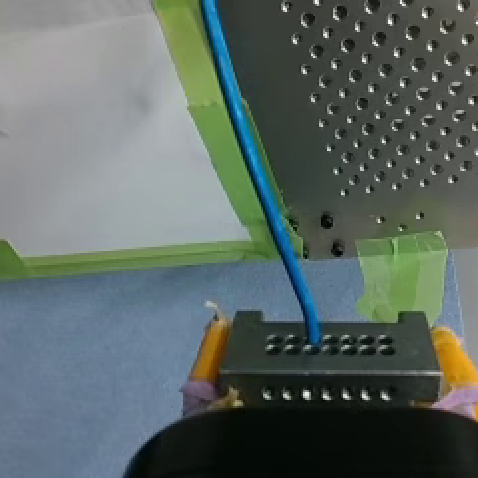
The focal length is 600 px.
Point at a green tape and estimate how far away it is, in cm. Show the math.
Pixel: (403, 261)
Edges: (365, 277), (445, 277)
Size in pixels = 445 − 365 = 80 px
Actual size ≈ 6.9 cm
Depth = focal length × actual size ÷ size in pixels = 600 × 6.9 ÷ 80 = 51.8 cm
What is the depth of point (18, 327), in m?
0.67
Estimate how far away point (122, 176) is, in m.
0.48
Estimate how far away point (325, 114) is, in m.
0.41
